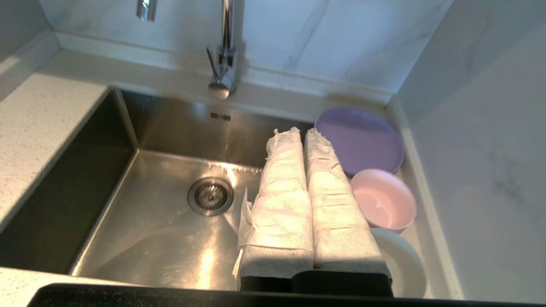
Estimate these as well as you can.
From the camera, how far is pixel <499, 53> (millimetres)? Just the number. 422
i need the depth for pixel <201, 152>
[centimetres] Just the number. 78.3
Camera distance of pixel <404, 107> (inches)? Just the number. 26.8
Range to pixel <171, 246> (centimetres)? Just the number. 64.1
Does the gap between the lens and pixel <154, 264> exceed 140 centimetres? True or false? False.
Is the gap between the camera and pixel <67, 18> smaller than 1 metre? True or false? True.
